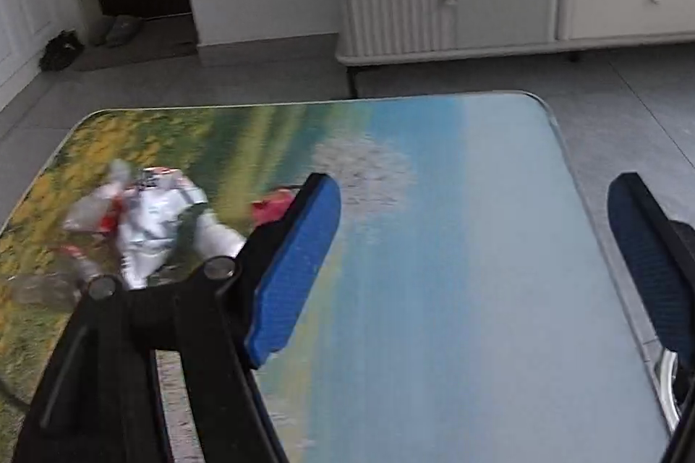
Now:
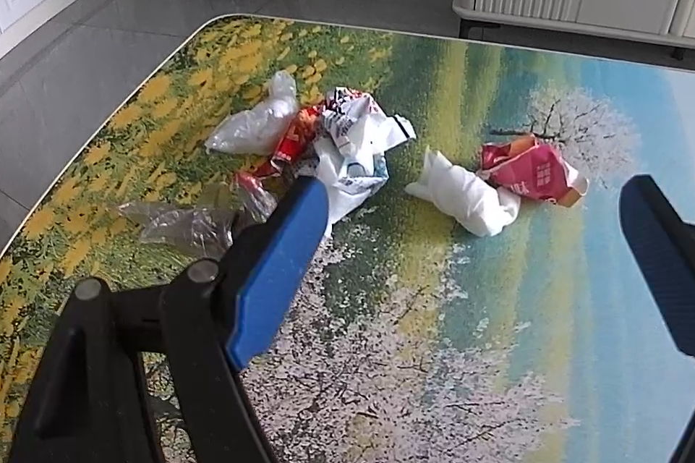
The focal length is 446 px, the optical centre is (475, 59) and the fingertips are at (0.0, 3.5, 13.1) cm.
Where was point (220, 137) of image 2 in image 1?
[72, 220]
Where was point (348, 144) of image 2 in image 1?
[136, 215]
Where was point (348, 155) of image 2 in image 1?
[137, 224]
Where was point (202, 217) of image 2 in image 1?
[58, 280]
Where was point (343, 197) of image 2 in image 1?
[144, 257]
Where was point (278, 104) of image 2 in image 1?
[107, 188]
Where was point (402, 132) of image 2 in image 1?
[185, 199]
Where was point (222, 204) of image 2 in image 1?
[71, 270]
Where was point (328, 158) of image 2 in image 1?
[126, 228]
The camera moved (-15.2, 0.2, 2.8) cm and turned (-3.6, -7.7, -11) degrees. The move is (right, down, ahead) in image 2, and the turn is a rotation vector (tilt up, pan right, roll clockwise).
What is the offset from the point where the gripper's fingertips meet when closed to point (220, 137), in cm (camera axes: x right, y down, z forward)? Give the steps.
Same point in image 1: (72, 220)
Lens distortion: too large to triangulate
Depth ≈ 26.5 cm
Right of the camera ≈ -17.3 cm
Down from the camera ≈ 5.3 cm
Offset = (right, down, depth) − fingertips = (-17.3, 5.3, 26.5) − (0.0, 3.5, 13.1) = (-17.3, 1.8, 13.4) cm
Would the fingertips close on that exact spot? no
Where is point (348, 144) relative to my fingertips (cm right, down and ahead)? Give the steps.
Same point in image 1: (136, 215)
Lens distortion: too large to triangulate
Depth ≈ 24.6 cm
Right of the camera ≈ -7.3 cm
Down from the camera ≈ 4.9 cm
Offset = (right, down, depth) − fingertips = (-7.3, 4.9, 24.6) − (0.0, 3.5, 13.1) = (-7.3, 1.4, 11.5) cm
Would the fingertips close on that exact spot? no
